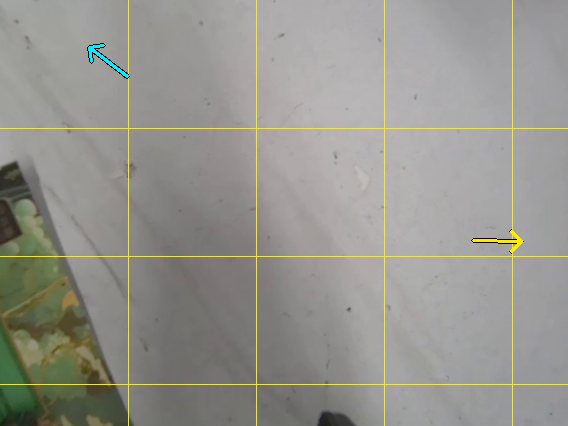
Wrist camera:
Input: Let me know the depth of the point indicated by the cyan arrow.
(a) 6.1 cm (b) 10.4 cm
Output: (b)
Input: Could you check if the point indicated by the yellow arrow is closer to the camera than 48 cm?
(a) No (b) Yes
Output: (b)
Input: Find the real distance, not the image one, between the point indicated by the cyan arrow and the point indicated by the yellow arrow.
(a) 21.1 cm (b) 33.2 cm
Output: (a)
